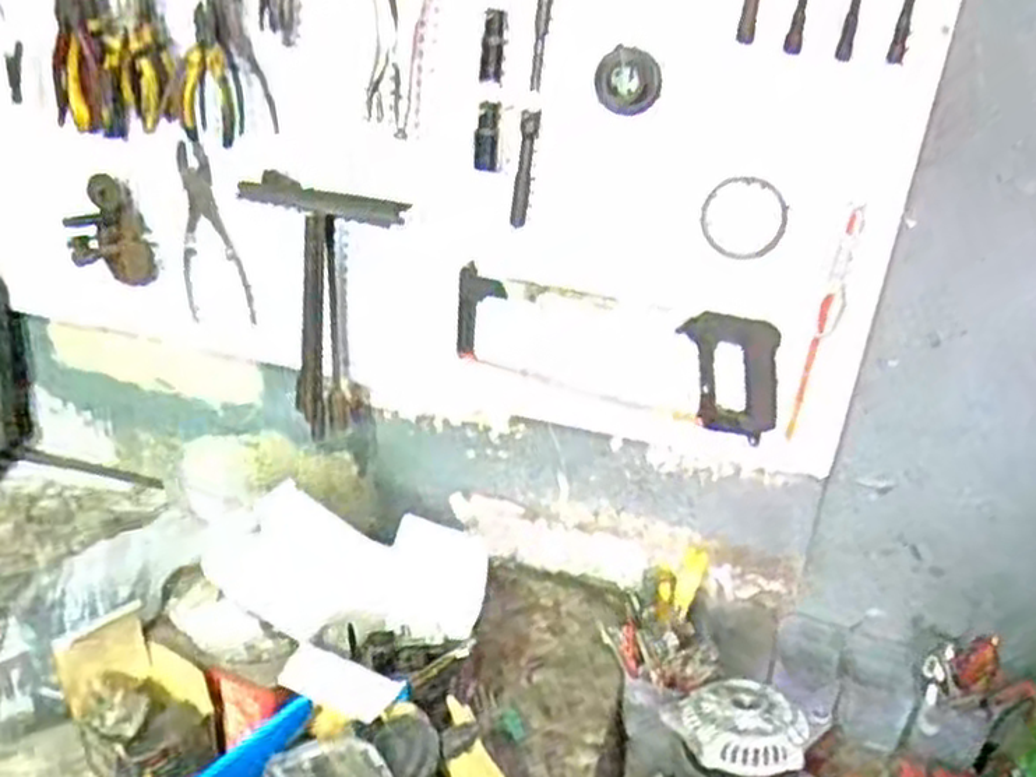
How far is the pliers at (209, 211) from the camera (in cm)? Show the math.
Edge pixels: (178, 141), (254, 324)
Real size across the view ≈ 25.2 cm
Apparent size = √((254 - 178)² + (324 - 141)²) = 198 px
Focal length ≈ 1030 px
Depth = focal length × real size / apparent size = 1030 × 25.2 / 198 = 131.1 cm
